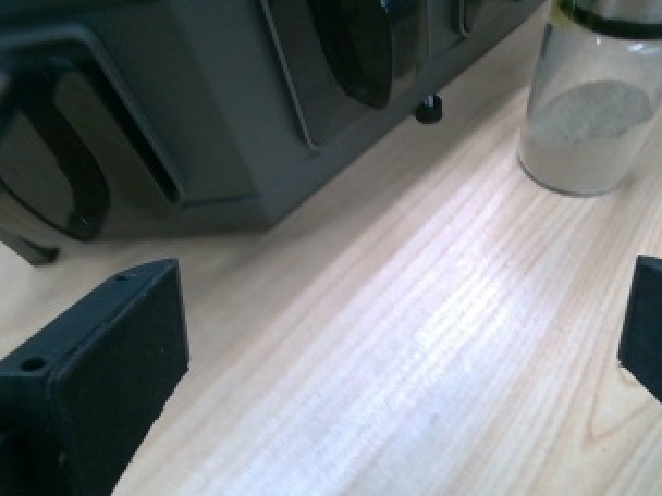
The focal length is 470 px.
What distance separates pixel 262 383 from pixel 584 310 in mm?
135

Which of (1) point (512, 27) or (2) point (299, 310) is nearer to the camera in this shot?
(2) point (299, 310)

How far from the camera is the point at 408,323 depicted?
197mm

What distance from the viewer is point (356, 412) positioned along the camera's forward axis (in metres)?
0.179

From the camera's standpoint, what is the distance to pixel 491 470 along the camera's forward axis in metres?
0.165

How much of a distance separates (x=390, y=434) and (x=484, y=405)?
1.47 inches

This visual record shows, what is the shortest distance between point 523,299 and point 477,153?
0.302 feet

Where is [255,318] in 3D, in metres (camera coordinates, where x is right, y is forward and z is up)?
(-0.032, 0.207, -0.031)

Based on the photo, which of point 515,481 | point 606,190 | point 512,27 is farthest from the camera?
point 512,27

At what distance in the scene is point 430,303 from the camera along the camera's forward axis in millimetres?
202

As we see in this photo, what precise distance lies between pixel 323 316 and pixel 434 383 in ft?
0.177

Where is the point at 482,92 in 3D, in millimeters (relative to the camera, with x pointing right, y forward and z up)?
(93, 286, 96)

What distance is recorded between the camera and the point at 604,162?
0.695ft

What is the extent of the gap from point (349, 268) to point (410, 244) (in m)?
0.031

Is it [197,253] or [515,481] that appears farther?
[197,253]

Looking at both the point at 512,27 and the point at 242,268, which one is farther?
the point at 512,27

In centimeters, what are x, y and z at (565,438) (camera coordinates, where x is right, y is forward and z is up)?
(8.4, 16.6, -6.9)

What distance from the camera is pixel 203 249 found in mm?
237

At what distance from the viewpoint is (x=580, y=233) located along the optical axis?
0.698ft

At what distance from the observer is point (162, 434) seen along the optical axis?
0.182 m

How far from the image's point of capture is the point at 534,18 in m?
0.337

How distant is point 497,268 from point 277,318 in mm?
100

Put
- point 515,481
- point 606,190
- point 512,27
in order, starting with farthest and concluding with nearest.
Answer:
point 512,27 > point 606,190 > point 515,481
